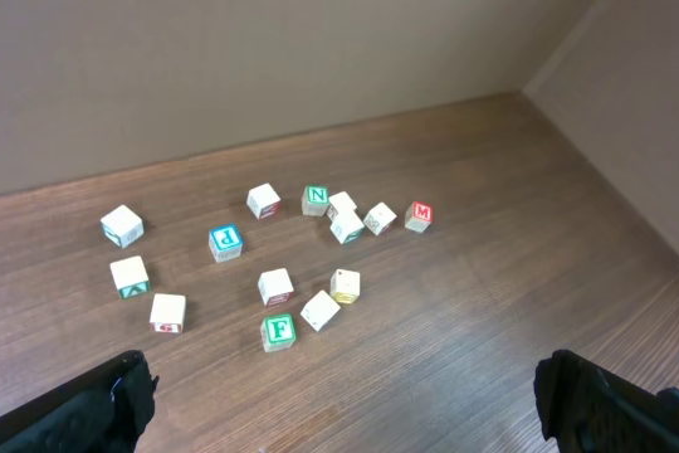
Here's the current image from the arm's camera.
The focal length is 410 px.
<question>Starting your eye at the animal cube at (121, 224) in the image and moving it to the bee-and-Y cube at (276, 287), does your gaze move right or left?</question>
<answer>Right</answer>
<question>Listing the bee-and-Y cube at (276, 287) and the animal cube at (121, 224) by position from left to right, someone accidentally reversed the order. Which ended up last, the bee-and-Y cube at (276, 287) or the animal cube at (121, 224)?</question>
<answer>The animal cube</answer>
